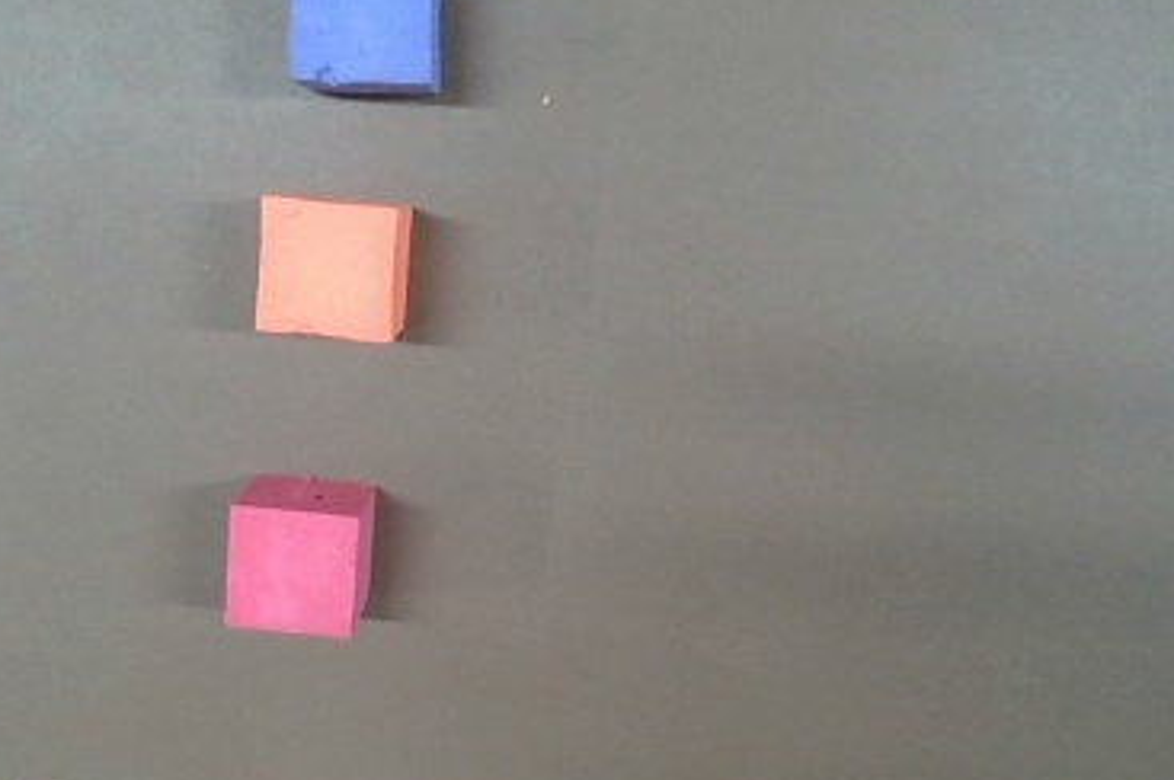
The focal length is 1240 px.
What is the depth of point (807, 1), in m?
0.58
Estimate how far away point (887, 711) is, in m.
0.64
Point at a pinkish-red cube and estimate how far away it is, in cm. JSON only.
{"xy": [302, 557], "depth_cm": 56.9}
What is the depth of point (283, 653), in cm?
63.7
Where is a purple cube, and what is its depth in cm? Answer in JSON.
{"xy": [363, 17], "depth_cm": 52.7}
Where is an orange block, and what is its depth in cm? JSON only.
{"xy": [340, 266], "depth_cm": 54.3}
